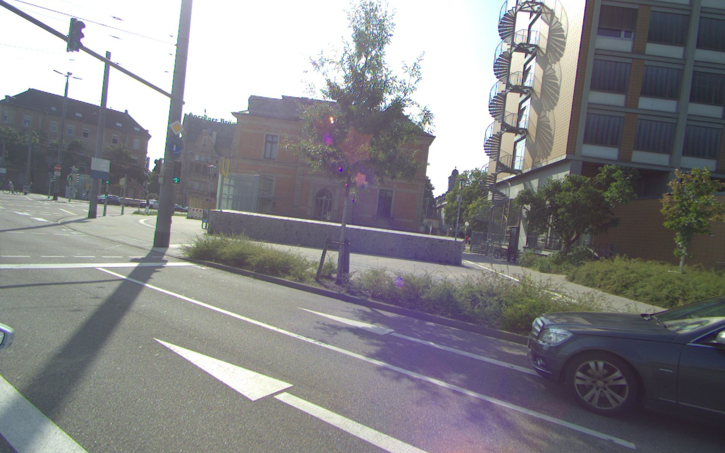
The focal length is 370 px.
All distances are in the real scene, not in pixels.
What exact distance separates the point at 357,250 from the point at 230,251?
9.86m

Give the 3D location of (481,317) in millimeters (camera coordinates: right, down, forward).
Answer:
(2270, 1511, 7220)

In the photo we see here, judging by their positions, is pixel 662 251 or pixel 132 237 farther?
pixel 662 251

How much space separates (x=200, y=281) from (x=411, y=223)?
1218 inches

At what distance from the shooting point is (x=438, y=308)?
7.96m

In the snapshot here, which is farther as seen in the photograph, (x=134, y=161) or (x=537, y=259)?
(x=134, y=161)

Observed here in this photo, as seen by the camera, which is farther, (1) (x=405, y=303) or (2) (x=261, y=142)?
(2) (x=261, y=142)

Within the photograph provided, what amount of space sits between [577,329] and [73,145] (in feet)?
291

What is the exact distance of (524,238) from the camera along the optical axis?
31.9 meters

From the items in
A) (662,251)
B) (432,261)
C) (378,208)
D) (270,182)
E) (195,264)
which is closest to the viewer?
(195,264)

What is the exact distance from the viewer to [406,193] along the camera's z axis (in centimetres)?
3798

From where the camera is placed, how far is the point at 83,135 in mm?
79681

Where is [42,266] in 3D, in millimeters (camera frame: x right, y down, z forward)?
(-6677, 592, 7722)

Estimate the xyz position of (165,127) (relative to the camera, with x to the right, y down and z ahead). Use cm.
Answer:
(-719, -380, 1348)

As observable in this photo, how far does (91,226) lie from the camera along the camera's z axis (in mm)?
19137

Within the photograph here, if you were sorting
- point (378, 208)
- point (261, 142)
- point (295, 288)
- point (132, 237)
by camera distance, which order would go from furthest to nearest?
point (378, 208) > point (261, 142) > point (132, 237) > point (295, 288)

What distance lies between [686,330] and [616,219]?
20.6m

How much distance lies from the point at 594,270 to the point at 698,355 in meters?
15.2

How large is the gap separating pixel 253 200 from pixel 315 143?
2150cm

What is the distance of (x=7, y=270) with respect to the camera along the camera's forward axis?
6.88 meters

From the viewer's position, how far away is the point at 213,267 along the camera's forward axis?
10827 mm

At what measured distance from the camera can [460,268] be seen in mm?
17489

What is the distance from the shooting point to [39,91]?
248ft
